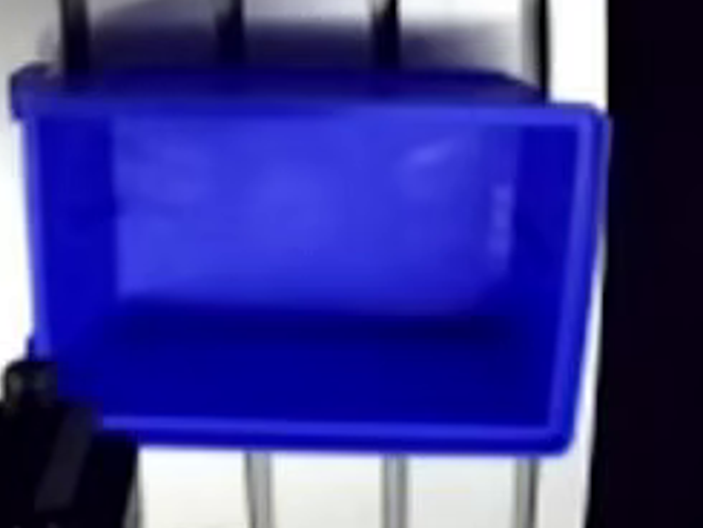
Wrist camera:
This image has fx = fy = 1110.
<question>closer one? pixel column 621, row 403 / pixel column 133, row 107</question>
<answer>pixel column 133, row 107</answer>
<question>How far is pixel column 408, row 506 from me, looking through this camera?</question>
<answer>40.3cm</answer>
<question>Give the depth of pixel column 457, row 371 relative to the camera.</question>
<answer>35.2cm</answer>
<question>Work out how far pixel column 698, row 354 is from the camera's viewpoint.</question>
<answer>139.1cm</answer>
<question>Give me the depth of pixel column 136, row 314.</question>
<answer>37.1cm</answer>
<question>how about pixel column 440, row 328, is it farther than 93cm from the camera
(yes/no)</question>
<answer>no</answer>
